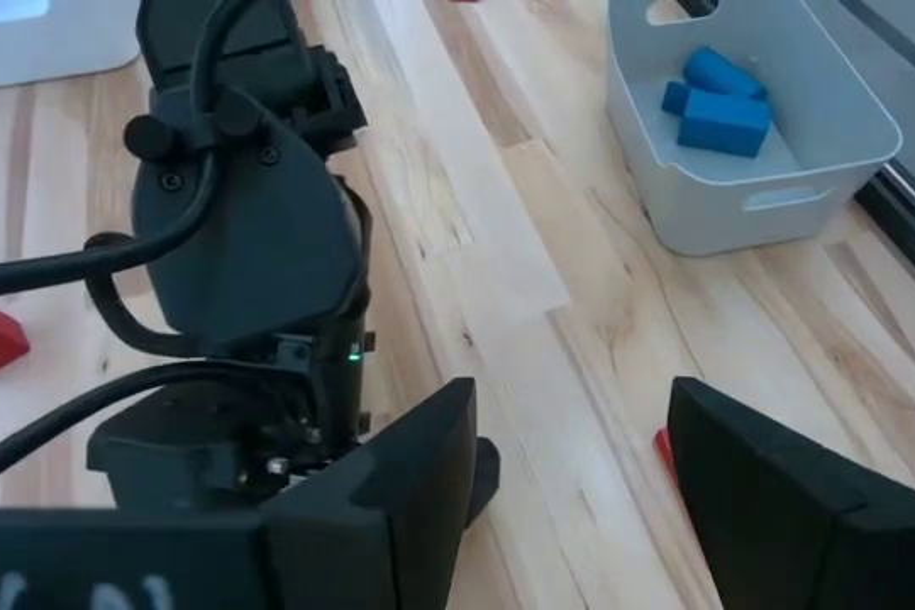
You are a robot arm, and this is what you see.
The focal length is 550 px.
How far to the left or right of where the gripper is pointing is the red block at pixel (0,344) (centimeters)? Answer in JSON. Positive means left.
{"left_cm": 33.7}
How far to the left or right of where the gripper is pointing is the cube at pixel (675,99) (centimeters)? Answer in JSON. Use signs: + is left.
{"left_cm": -10.8}
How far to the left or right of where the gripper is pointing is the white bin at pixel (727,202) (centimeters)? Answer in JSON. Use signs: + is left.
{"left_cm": -10.9}
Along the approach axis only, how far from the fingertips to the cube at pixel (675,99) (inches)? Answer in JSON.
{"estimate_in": 14.4}
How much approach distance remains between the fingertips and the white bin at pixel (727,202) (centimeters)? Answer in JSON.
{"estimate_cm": 22.8}
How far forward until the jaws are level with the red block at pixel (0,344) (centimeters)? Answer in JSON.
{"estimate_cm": 21.5}
